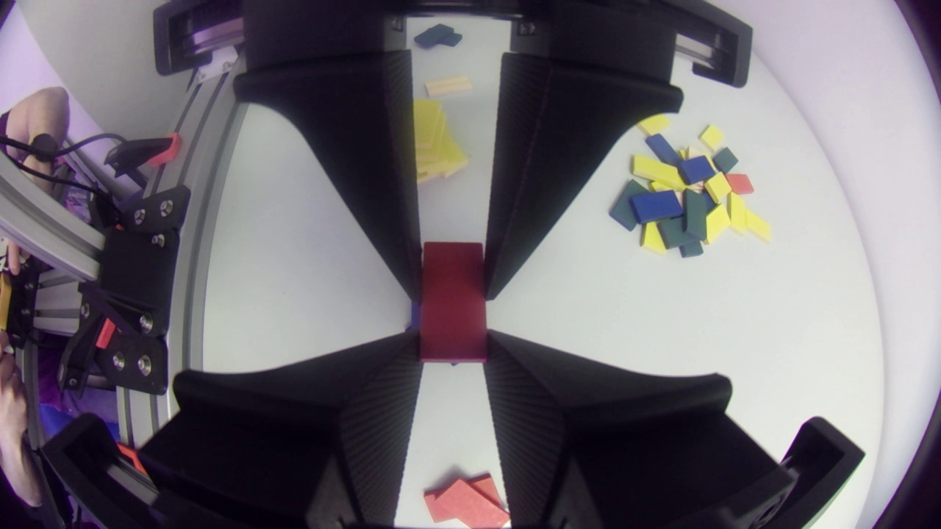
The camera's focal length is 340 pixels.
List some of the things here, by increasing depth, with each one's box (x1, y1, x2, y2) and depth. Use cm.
1. dark green block: [658, 217, 698, 249]; 21.5 cm
2. dark green block: [679, 241, 704, 258]; 21.6 cm
3. yellow block: [413, 99, 446, 150]; 21.6 cm
4. dark green block: [683, 190, 711, 241]; 21.8 cm
5. yellow block: [641, 222, 667, 255]; 21.9 cm
6. blue block: [630, 190, 683, 223]; 22.2 cm
7. yellow block: [705, 204, 731, 244]; 22.2 cm
8. blue block: [609, 179, 649, 231]; 22.8 cm
9. yellow block: [729, 192, 748, 234]; 23.1 cm
10. yellow block: [704, 173, 731, 204]; 23.5 cm
11. blue block: [679, 156, 715, 184]; 23.5 cm
12. yellow block: [631, 154, 685, 190]; 24.2 cm
13. dark green block: [712, 147, 738, 173]; 25.5 cm
14. blue block: [645, 134, 682, 167]; 25.6 cm
15. yellow block: [637, 115, 670, 136]; 26.6 cm
16. yellow block: [699, 125, 724, 151]; 26.7 cm

